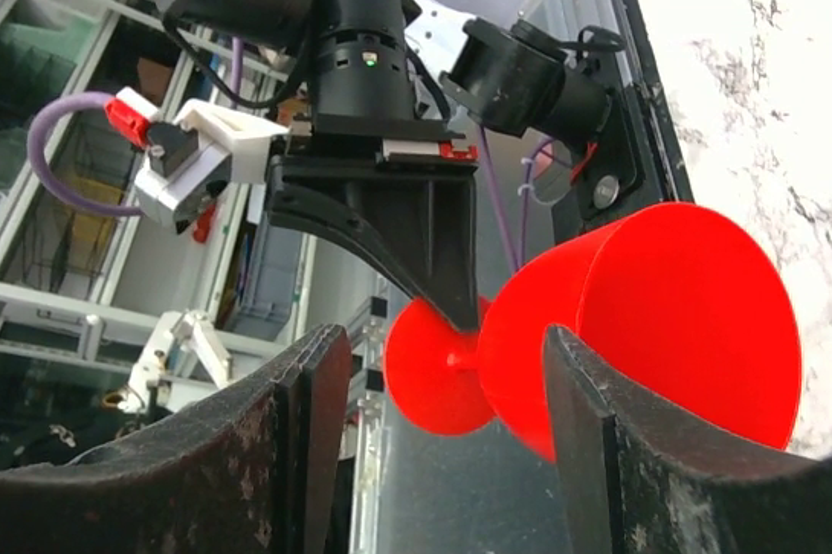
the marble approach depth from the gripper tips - 12 inches
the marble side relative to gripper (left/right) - right
